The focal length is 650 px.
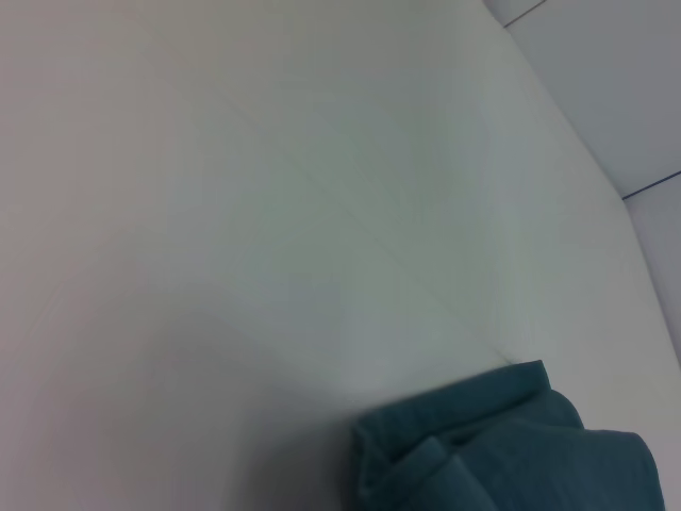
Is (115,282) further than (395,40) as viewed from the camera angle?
No

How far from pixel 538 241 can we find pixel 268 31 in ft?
1.099

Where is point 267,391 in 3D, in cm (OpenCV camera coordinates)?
(-2.3, 4.5, 22.4)

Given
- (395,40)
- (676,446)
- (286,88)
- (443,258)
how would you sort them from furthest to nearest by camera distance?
(676,446) > (395,40) > (443,258) > (286,88)

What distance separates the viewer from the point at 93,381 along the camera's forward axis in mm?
174

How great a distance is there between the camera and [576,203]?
76.4 centimetres

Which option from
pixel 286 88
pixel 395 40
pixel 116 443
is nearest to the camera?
pixel 116 443

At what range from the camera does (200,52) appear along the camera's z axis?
28.0 cm

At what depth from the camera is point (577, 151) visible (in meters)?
0.909

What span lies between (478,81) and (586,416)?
13.29 inches

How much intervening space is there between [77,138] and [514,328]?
1.044 feet

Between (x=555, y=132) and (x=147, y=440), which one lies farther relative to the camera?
(x=555, y=132)

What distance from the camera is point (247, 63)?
0.307 meters

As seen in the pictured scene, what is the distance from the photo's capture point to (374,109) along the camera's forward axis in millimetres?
405

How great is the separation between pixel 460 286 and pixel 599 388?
213 millimetres

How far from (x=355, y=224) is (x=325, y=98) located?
0.262 ft

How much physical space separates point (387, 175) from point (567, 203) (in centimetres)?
41.6

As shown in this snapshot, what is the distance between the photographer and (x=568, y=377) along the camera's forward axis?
48.3cm

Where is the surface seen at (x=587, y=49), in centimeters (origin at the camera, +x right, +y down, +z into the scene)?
(33.4, -27.7, 86.1)

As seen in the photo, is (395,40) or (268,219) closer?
(268,219)

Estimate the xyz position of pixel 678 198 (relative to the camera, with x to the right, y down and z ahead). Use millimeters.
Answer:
(523, -94, 993)

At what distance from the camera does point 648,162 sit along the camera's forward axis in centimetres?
99.4

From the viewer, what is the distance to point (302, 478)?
8.69 inches
